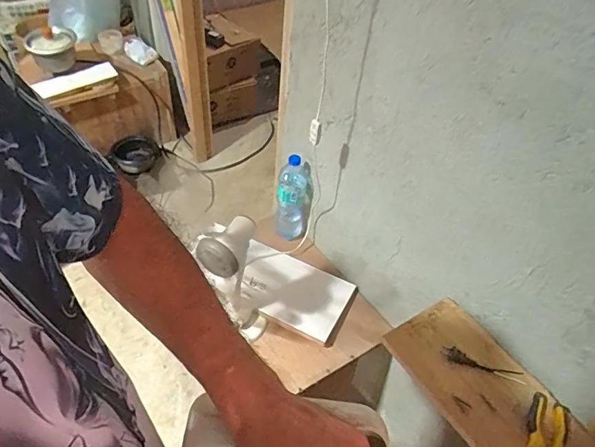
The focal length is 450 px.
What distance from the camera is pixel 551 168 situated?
65.6 cm

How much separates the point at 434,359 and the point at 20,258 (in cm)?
71.6

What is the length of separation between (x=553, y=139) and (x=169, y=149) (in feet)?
5.974

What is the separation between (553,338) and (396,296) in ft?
1.183

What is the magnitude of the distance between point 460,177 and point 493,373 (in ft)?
1.121

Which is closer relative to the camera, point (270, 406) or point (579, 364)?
point (270, 406)

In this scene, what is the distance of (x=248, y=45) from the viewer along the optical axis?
213.4 centimetres

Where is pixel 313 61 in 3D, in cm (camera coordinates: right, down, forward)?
(3.1, -34.3, 97.2)

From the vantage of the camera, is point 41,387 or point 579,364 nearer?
point 41,387

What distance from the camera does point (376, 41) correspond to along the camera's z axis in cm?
80.1

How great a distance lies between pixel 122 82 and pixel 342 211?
125.6 centimetres

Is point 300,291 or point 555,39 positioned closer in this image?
point 555,39

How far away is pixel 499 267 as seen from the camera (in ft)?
2.617

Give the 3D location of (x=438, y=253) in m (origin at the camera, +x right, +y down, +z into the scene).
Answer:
(0.279, 0.061, 0.910)

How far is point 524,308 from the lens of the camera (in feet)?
2.566

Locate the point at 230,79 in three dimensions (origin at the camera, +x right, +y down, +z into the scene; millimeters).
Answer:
(-325, -697, 2178)

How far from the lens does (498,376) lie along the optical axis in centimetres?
78.2

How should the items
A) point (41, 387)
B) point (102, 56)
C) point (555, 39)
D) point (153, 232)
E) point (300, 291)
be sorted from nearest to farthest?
point (41, 387) → point (153, 232) → point (555, 39) → point (300, 291) → point (102, 56)

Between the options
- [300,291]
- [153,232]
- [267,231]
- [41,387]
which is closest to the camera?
[41,387]

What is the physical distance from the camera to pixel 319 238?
1253 mm

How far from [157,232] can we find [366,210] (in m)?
0.729

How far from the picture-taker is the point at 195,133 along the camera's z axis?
2.045 meters

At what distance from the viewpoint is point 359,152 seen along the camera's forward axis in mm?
984
